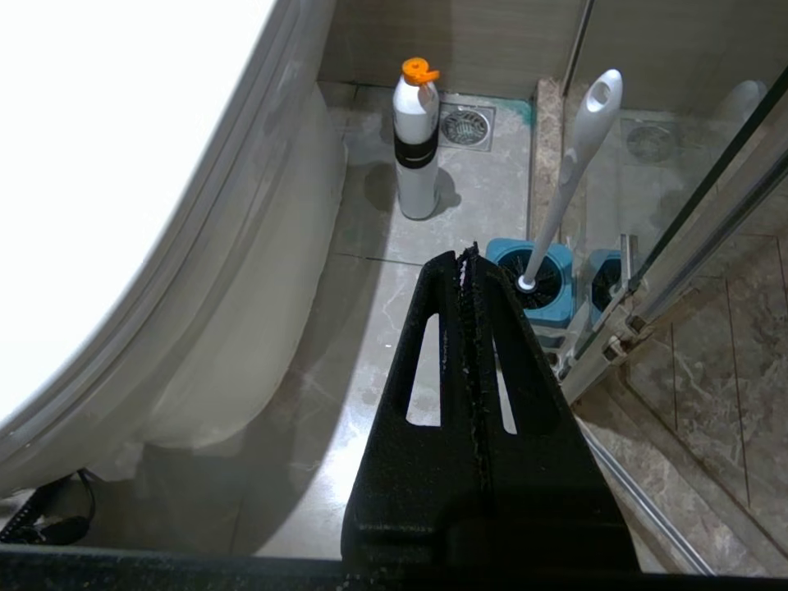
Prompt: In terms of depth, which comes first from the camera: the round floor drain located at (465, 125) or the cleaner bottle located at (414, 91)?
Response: The cleaner bottle

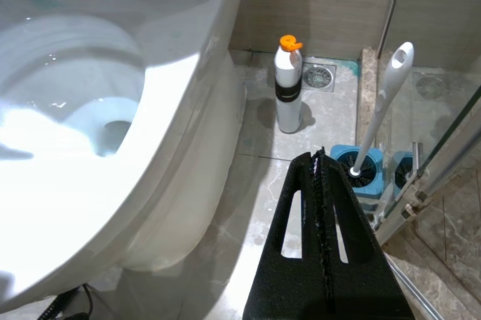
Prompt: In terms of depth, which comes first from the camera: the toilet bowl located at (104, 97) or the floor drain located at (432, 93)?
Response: The floor drain

